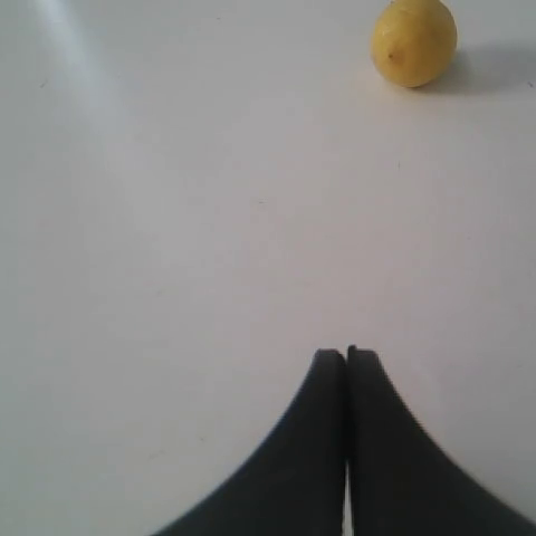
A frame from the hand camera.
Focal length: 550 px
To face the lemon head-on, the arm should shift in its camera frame up.
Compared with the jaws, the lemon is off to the right.
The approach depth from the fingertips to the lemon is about 27.0 centimetres.
